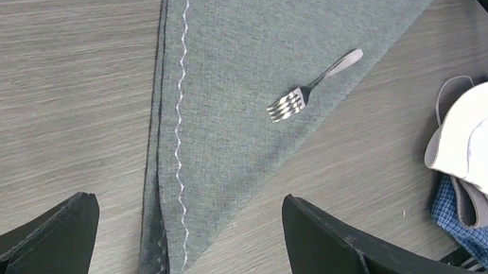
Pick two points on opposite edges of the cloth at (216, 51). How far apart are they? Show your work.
Real size ≈ 21.7 cm
Edges: (163, 2), (307, 135)
Apparent size = √((307 − 163)² + (135 − 2)²) = 196 px
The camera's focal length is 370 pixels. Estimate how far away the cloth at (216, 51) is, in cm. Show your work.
Depth = focal length × real size / apparent size = 370 × 21.7 / 196 = 41.0 cm
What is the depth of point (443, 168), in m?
0.506
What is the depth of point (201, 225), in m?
0.360
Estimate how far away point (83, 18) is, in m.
0.325
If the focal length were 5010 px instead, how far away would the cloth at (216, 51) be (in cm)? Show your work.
Depth = focal length × real size / apparent size = 5010 × 21.7 / 196 = 554.7 cm
